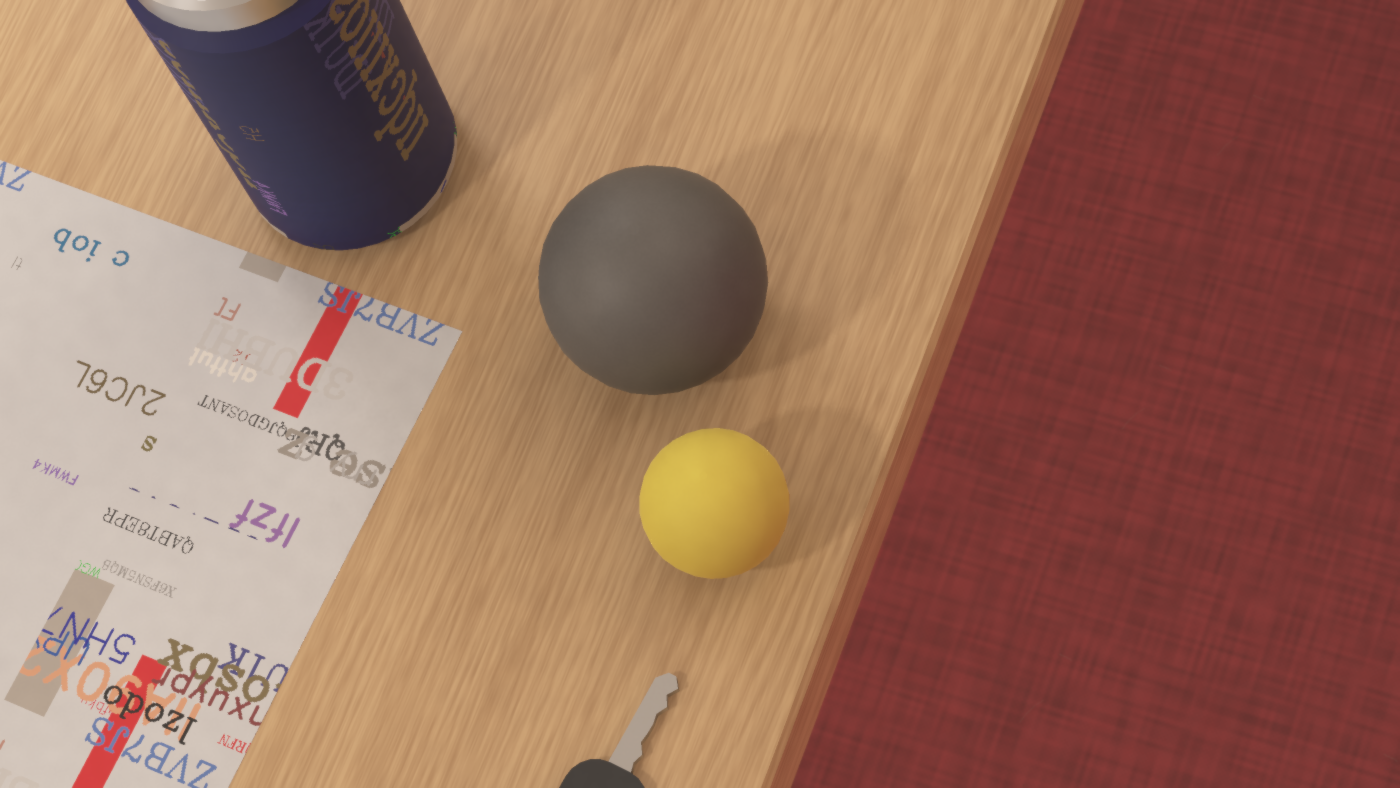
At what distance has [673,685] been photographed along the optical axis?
859 mm

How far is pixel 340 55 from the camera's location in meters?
0.838

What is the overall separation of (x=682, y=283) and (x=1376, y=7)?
1209mm

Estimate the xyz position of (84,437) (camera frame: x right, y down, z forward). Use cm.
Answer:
(-18.8, 1.3, 92.2)

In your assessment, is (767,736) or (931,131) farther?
(931,131)

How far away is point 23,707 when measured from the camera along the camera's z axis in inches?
35.04

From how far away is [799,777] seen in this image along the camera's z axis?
1804 millimetres

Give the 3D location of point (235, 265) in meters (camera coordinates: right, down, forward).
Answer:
(-0.144, -0.040, 0.938)

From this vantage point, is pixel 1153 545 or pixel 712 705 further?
pixel 1153 545

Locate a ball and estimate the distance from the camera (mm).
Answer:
(652, 280), 844 mm

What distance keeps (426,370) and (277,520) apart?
0.064 meters

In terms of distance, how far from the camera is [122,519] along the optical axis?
2.984 feet

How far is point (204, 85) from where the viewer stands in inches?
33.03

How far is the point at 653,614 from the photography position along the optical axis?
0.872 meters

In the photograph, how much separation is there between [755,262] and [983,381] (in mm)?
1038

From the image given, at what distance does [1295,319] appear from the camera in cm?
187.2

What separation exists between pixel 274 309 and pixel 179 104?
83mm

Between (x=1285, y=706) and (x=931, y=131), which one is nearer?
(x=931, y=131)
